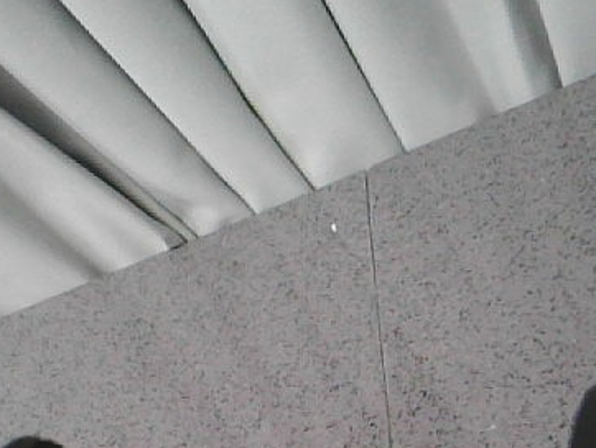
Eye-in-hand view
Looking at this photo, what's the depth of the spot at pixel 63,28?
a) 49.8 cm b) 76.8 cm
a)
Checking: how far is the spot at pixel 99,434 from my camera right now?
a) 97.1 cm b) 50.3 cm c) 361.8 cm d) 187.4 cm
b)
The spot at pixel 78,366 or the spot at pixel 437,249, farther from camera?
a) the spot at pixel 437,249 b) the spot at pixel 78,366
b)
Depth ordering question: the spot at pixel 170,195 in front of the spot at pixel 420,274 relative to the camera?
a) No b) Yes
a)
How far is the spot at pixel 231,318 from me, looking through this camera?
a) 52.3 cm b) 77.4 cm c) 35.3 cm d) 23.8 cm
a)
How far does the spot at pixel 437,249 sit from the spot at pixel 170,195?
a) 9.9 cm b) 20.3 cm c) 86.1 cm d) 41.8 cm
b)
